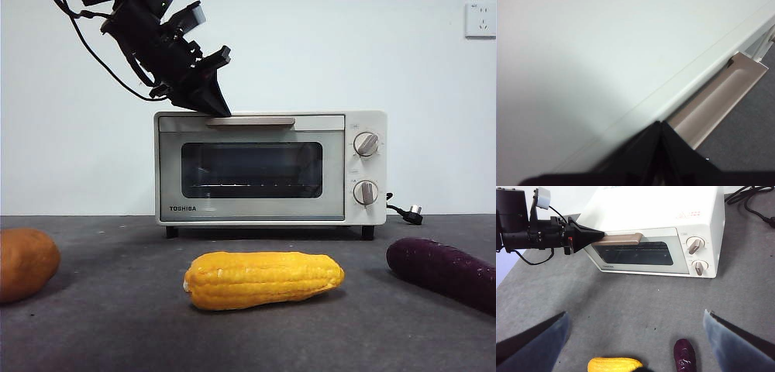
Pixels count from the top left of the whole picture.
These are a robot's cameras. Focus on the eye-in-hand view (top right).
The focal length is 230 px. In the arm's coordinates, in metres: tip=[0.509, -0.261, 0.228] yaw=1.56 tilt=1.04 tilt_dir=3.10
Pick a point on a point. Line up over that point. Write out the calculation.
Point: at (660, 123)
Where the gripper would land: (662, 137)
Gap right in the picture ≈ -0.001 m
Gap up in the picture ≈ 0.008 m
Picture right, in the arm's axes = (cos(yaw), sin(yaw)) = (cos(1.56), sin(1.56)) = (0.011, 1.000)
Picture up, in the arm's axes = (-sin(yaw), cos(yaw)) = (-1.000, 0.011)
Move = gap right × picture right + gap up × picture up = -0.001 × (0.011, 1.000) + 0.008 × (-1.000, 0.011) = (-0.008, -0.001) m
Goal = tip + move = (0.509, -0.261) + (-0.008, -0.001) = (0.501, -0.262) m
Distance to move = √((-0.008)² + (-0.001)²) = 0.008 m
Lined up before the move (within 0.02 m)? 0.008 < 0.02, so yes
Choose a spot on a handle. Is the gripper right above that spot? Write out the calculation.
Handle: at (716, 102)
Where the gripper would land: (662, 137)
Gap right in the picture ≈ 0.038 m
Gap up in the picture ≈ 0.033 m
Picture right, in the arm's axes = (cos(yaw), sin(yaw)) = (cos(1.56), sin(1.56)) = (0.011, 1.000)
Picture up, in the arm's axes = (-sin(yaw), cos(yaw)) = (-1.000, 0.011)
Move = gap right × picture right + gap up × picture up = 0.038 × (0.011, 1.000) + 0.033 × (-1.000, 0.011) = (-0.033, 0.038) m
Goal = tip + move = (0.509, -0.261) + (-0.033, 0.038) = (0.476, -0.223) m
Distance to move = √((-0.033)² + 0.038²) = 0.050 m
Lined up (within 0.02 m)? 0.050 ≥ 0.02, so no
